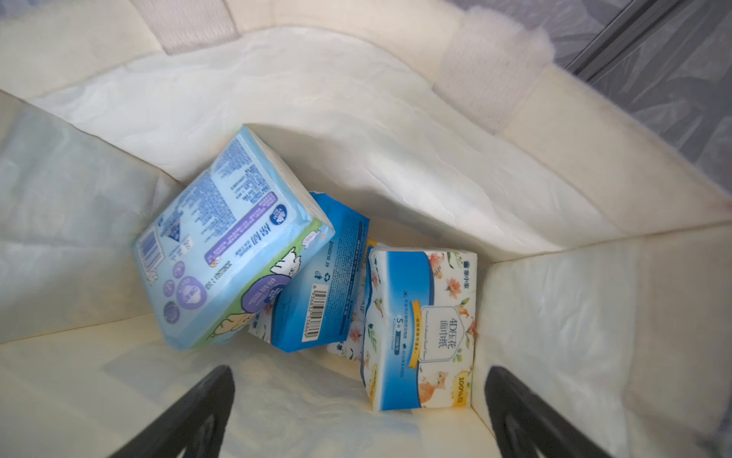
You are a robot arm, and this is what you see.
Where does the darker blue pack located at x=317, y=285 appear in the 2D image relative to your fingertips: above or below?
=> Above
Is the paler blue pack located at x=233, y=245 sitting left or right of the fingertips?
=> Left
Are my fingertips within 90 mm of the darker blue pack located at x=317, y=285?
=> No
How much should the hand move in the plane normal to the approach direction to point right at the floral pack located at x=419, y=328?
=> 51 mm to the right, 80 mm down
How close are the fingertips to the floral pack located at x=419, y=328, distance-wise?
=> Approximately 137 mm
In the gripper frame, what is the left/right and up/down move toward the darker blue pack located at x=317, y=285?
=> 38 mm to the left, 55 mm down
